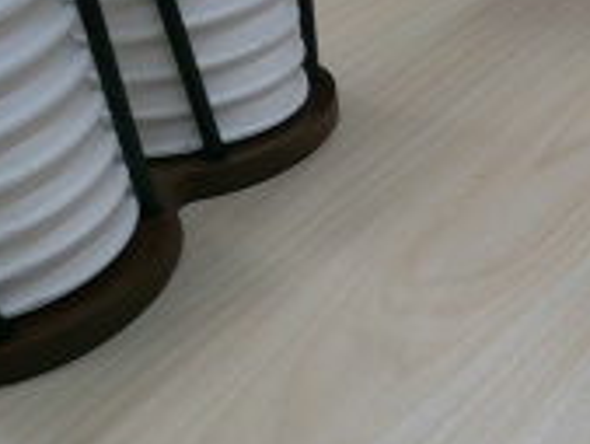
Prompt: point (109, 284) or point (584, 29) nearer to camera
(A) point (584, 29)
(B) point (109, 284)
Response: B

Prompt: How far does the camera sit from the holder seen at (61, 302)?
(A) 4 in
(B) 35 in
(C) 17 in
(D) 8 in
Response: D

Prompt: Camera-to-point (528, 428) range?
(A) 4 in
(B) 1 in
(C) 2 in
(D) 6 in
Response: D

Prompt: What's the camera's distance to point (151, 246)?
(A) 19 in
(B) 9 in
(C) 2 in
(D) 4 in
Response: B

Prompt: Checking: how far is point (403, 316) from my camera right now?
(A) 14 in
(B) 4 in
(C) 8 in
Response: C

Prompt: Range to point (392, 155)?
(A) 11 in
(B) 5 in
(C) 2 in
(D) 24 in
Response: A

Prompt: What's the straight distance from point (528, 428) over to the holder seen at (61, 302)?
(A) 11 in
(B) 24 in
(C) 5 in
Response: C

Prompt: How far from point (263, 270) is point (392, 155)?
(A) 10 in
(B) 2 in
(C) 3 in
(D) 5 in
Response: C

